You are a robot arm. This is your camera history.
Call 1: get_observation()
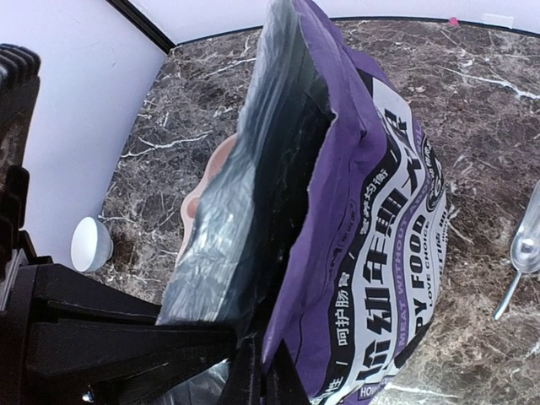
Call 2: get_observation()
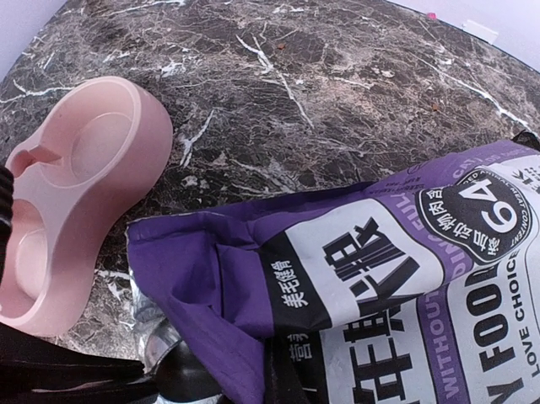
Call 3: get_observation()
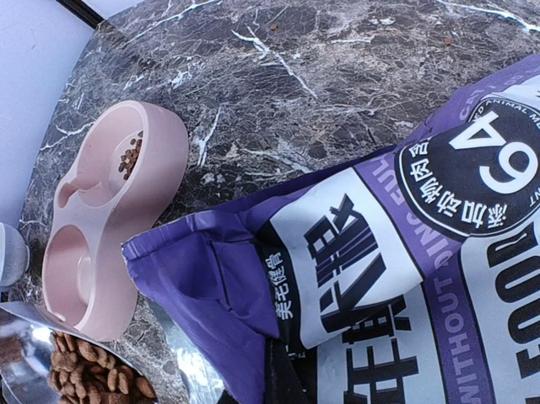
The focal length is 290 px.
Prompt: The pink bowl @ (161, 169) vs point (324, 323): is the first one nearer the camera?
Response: No.

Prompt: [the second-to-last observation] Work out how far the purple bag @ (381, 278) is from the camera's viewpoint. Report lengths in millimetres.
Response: 101 millimeters.

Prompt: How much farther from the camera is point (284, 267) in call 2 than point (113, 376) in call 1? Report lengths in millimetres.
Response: 43 millimeters.

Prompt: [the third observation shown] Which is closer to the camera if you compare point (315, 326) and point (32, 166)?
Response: Point (315, 326).

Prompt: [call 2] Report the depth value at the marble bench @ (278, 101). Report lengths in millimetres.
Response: 293 millimeters.

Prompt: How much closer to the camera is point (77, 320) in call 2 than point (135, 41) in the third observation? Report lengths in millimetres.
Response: 193 millimeters.

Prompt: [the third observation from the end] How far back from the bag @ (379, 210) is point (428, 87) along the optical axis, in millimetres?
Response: 234 millimeters.

